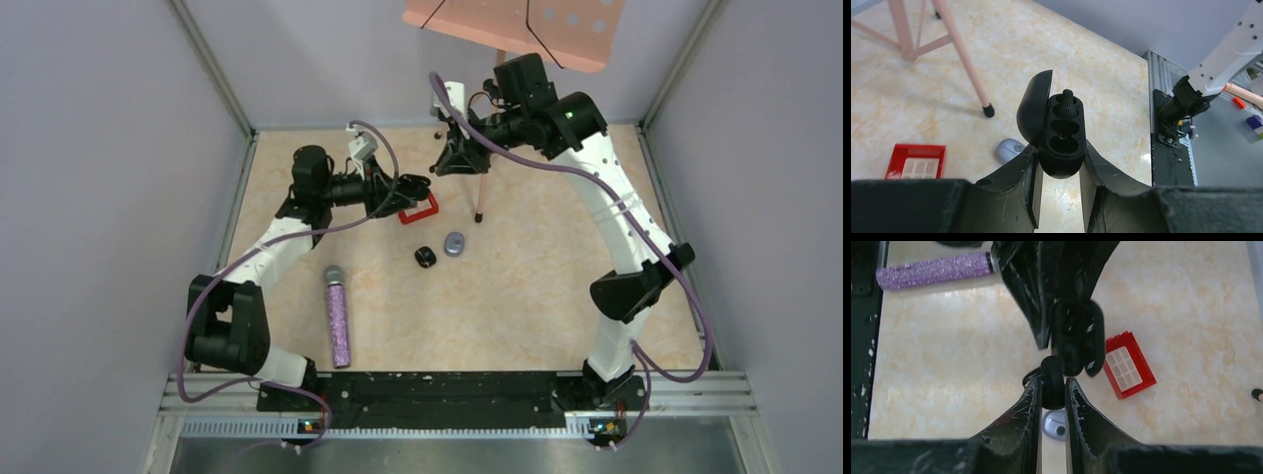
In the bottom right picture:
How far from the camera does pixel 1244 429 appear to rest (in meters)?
0.511

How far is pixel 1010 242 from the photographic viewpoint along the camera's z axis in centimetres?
22.6

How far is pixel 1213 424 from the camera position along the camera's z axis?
0.507m

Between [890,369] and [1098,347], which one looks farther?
[890,369]

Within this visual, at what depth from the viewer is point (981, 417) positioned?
1.572 feet

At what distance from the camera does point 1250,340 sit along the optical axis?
54.1cm

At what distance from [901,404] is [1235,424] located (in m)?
0.571

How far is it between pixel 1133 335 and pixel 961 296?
1.038 ft

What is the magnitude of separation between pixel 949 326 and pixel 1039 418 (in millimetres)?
452

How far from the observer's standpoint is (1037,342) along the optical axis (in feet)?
0.830

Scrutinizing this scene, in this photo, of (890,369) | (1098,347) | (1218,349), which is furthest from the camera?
(1218,349)

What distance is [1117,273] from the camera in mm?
544

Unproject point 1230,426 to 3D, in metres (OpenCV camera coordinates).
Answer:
(0.309, 0.122, 0.509)

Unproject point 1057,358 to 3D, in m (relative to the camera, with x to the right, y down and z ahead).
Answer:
(0.000, 0.001, 0.155)

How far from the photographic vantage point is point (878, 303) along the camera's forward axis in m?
0.498

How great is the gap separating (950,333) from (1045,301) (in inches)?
12.73

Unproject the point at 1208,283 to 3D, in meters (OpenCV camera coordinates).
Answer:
(0.300, -0.148, 0.556)

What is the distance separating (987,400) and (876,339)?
0.214 metres

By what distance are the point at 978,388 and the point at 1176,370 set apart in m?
0.349

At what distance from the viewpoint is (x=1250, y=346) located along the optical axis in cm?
53.9

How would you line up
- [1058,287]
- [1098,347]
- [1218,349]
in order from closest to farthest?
[1098,347] → [1058,287] → [1218,349]

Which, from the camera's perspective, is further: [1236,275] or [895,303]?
[1236,275]

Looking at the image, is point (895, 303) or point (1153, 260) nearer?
point (895, 303)
